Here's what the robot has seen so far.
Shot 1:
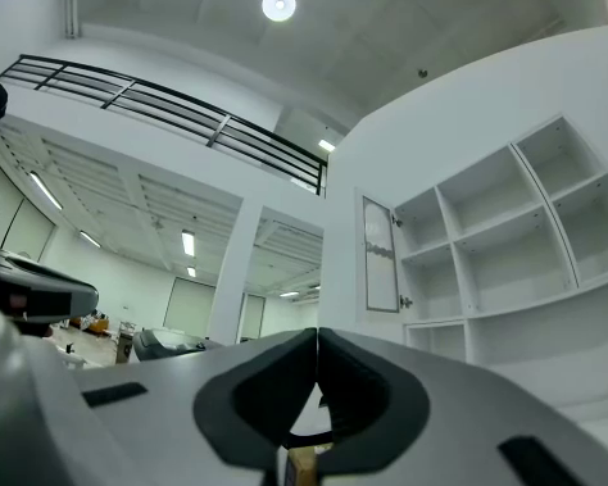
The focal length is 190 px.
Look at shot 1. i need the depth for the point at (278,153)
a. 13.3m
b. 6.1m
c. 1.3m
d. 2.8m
d. 2.8m

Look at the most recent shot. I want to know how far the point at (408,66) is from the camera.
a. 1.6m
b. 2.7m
b. 2.7m

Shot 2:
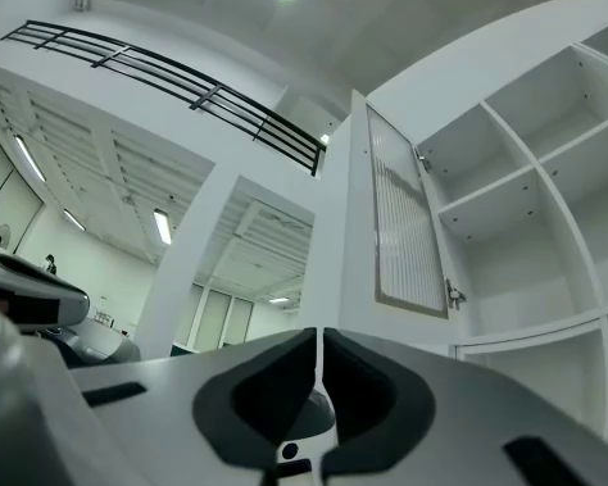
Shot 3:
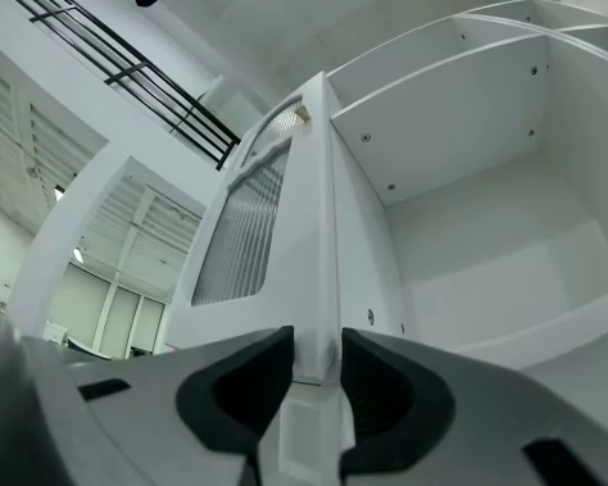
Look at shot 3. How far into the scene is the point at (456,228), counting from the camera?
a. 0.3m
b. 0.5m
a. 0.3m

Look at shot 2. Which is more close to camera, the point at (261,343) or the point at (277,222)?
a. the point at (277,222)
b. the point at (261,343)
b. the point at (261,343)

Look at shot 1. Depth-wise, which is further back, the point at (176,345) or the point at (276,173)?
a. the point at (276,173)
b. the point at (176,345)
a. the point at (276,173)

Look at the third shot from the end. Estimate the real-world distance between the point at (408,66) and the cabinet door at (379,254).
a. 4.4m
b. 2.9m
a. 4.4m

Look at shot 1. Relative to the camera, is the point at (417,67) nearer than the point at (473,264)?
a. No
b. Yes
a. No

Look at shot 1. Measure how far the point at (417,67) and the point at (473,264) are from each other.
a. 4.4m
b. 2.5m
a. 4.4m

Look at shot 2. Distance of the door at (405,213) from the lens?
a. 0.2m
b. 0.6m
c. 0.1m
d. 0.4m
d. 0.4m

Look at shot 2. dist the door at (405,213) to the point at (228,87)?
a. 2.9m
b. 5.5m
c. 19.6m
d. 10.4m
a. 2.9m

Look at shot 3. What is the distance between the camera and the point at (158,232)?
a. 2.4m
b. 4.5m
a. 2.4m

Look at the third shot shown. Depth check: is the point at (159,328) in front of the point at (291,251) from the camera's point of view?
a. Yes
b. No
b. No

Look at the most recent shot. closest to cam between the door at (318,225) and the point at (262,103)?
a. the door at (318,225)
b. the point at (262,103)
a. the door at (318,225)

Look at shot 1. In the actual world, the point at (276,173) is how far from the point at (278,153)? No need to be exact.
0.4m

